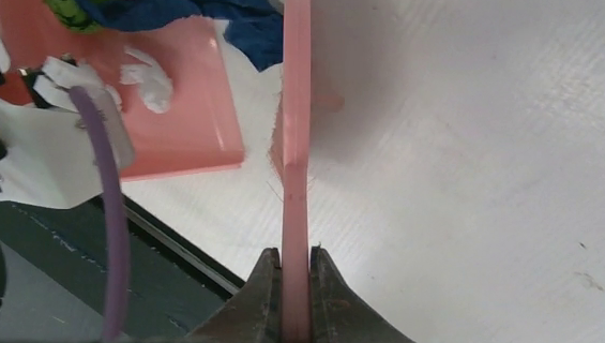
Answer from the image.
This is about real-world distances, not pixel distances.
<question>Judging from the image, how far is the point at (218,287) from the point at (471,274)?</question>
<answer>Close to 20.3 centimeters.</answer>
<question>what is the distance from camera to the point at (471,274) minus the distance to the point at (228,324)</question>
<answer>About 19.8 centimeters further away.</answer>
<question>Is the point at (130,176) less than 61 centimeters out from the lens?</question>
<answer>yes</answer>
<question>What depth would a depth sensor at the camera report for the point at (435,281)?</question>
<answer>Maybe 29.5 centimeters.</answer>
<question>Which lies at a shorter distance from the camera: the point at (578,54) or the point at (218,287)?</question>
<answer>It's the point at (578,54).</answer>
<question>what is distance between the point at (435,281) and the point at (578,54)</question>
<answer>My estimate is 15.4 centimeters.</answer>
